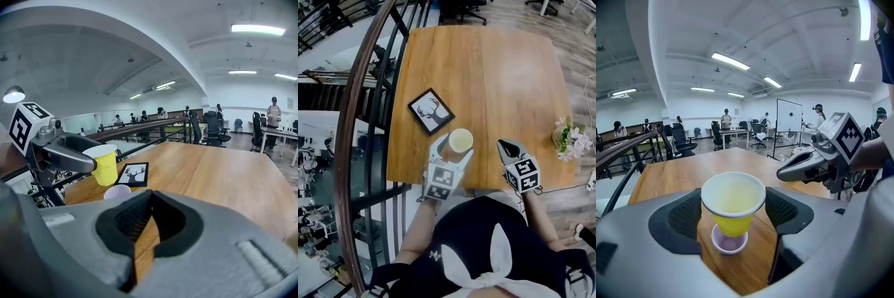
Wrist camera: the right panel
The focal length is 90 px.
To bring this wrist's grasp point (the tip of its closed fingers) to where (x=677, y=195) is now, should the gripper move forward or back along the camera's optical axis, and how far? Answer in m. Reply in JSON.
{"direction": "back", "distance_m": 0.057}

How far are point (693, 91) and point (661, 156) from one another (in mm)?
4706

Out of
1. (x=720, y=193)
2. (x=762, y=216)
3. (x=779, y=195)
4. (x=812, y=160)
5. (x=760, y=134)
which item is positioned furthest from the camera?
(x=760, y=134)

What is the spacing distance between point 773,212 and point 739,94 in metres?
6.790

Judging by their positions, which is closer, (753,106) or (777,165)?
(777,165)

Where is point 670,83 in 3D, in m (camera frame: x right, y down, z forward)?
(-3.537, -3.249, 2.730)

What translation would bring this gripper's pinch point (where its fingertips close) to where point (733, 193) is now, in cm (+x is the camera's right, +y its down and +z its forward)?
(-0.6, 0.4, -0.9)

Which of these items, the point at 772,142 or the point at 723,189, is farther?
the point at 772,142

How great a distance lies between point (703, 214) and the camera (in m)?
0.247

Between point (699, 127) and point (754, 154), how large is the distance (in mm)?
5280

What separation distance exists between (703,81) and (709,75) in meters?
0.697

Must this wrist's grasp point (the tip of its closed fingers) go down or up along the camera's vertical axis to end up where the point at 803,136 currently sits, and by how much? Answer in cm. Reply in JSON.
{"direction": "up", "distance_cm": 65.0}

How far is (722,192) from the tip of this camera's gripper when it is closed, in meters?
0.024

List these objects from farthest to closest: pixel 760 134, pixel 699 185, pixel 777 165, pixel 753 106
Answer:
pixel 753 106, pixel 760 134, pixel 777 165, pixel 699 185

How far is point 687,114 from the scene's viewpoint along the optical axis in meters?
4.333

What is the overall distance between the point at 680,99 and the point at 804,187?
6079 mm

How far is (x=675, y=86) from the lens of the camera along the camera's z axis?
126.51 inches

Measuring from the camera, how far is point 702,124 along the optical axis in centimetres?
508.4

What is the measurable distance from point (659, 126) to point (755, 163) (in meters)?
1.768

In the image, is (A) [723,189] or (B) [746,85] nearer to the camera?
(A) [723,189]

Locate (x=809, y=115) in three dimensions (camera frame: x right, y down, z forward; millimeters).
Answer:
(3437, -1754, 4034)

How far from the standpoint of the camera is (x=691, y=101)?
4.284 metres

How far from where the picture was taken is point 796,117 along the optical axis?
103.37 inches

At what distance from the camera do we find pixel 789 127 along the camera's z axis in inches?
103.44

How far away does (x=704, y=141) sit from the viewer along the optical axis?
15.616 ft

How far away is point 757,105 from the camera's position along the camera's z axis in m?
5.969

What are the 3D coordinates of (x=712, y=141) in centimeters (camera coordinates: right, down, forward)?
(-188.1, -42.1, 479.8)
